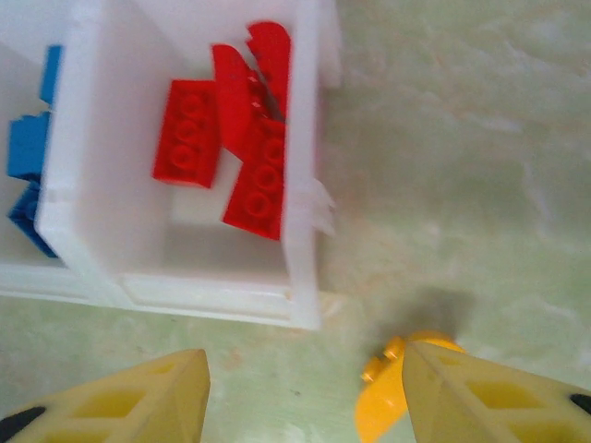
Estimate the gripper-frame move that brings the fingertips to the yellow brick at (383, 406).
right by 3.8 centimeters, down by 7.4 centimeters, forward by 4.5 centimeters

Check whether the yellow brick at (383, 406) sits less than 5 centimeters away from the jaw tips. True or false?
false

